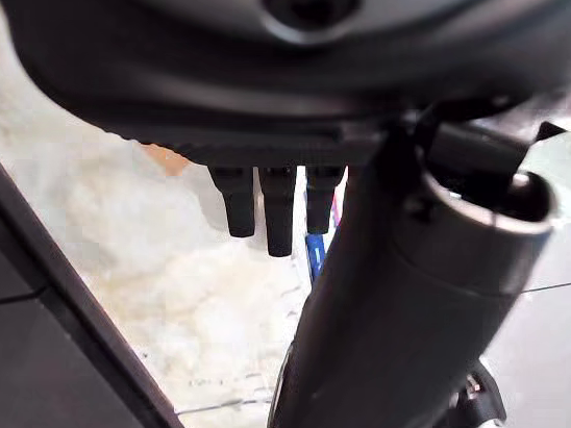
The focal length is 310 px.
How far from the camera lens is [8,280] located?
0.231m

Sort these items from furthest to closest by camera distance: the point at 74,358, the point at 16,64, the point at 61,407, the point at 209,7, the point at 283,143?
1. the point at 61,407
2. the point at 74,358
3. the point at 16,64
4. the point at 283,143
5. the point at 209,7

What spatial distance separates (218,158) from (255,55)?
48 mm

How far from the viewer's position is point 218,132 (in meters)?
0.062

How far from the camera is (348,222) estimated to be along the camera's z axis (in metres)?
0.065

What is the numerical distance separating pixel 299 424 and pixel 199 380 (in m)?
0.244

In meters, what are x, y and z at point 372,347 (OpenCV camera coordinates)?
(0.017, 0.027, 0.061)

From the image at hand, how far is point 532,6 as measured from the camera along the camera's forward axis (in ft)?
0.131

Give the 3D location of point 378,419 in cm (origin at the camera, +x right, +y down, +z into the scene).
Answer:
(2.1, 4.6, 6.6)

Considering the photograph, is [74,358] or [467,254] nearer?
[467,254]

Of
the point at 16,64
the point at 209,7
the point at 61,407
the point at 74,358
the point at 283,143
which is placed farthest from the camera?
the point at 61,407

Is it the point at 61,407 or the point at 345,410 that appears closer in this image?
the point at 345,410

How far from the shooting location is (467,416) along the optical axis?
0.234 meters

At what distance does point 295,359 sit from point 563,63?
8.1cm

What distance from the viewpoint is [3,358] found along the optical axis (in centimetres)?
27.7

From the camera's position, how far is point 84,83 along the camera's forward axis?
55mm

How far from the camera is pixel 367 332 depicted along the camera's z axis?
2.38 inches

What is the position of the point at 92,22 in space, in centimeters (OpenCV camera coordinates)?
(-2.7, -2.7, 4.7)

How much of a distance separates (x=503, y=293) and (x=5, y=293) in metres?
0.309

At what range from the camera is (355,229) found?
6.2 centimetres

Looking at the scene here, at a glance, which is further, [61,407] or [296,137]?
[61,407]

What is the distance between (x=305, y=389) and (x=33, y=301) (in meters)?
0.254

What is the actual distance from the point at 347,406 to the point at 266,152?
6.6 centimetres
